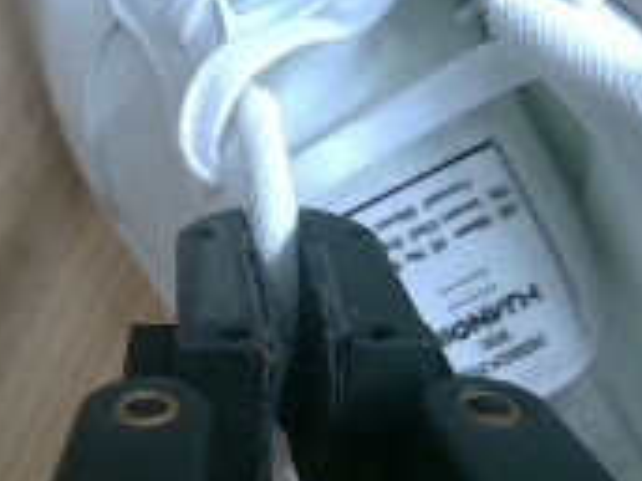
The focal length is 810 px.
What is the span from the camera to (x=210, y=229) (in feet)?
0.34

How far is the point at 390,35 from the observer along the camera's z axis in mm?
153

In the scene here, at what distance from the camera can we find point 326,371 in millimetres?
82

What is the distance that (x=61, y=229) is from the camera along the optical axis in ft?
0.66

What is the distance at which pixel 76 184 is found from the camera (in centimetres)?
20.9

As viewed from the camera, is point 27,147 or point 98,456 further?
point 27,147

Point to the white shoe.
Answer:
(599,236)

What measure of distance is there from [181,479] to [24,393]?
0.441 feet

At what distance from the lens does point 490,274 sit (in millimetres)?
151

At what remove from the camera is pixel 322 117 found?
6.00 inches

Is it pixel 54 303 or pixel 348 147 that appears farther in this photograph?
pixel 54 303

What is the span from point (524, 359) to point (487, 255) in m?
0.02

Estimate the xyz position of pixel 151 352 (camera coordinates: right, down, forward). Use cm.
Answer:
(-1.9, 1.3, 8.9)

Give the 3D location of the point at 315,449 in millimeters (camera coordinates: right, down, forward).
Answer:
(-1, 22, 85)

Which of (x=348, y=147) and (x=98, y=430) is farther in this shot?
(x=348, y=147)

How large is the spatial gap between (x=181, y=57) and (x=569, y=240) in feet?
0.25

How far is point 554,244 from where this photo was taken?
153 millimetres
